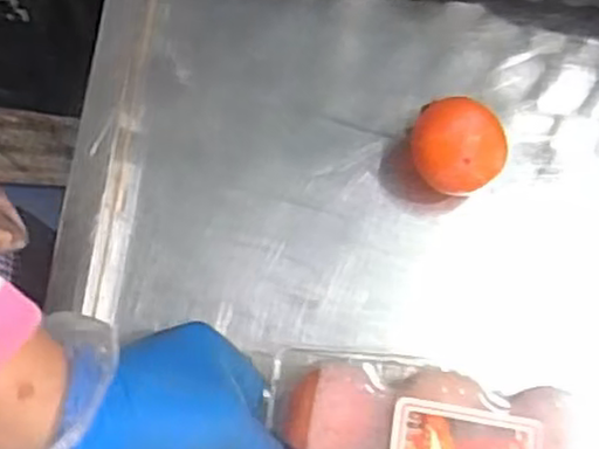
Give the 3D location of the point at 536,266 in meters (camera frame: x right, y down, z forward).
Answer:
(0.117, 0.020, 0.406)

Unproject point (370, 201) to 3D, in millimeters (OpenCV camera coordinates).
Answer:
(35, -11, 411)

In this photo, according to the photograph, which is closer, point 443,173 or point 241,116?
point 443,173

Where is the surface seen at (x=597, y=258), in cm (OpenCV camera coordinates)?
(14.8, 1.7, 40.8)

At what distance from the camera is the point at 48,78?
627 mm

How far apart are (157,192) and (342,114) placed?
101 mm

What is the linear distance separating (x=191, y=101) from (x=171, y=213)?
6.0cm

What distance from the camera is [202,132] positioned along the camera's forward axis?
41.3 centimetres

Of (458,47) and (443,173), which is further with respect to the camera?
(458,47)

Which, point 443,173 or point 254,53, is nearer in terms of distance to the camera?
point 443,173

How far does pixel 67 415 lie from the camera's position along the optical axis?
0.274 m

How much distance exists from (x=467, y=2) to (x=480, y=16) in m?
0.010

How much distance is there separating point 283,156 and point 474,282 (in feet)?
0.371

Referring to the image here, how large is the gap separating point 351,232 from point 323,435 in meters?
0.113

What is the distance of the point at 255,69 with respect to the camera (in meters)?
0.425

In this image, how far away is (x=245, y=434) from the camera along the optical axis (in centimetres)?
31.2

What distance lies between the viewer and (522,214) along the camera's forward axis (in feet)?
1.345

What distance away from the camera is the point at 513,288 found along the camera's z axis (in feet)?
1.320

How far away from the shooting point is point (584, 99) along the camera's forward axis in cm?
42.4

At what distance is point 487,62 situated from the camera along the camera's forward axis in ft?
1.389

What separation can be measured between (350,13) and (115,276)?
182mm
